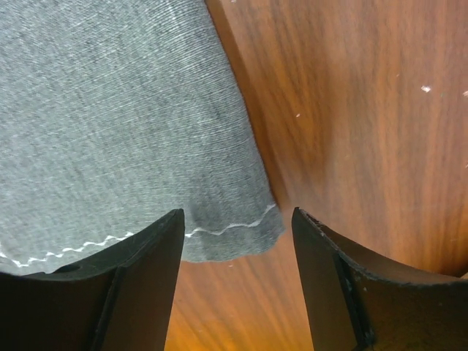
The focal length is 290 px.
<question>The cloth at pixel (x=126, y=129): nearer than 120 millimetres to the end effector's fingertips?</question>
<answer>yes</answer>
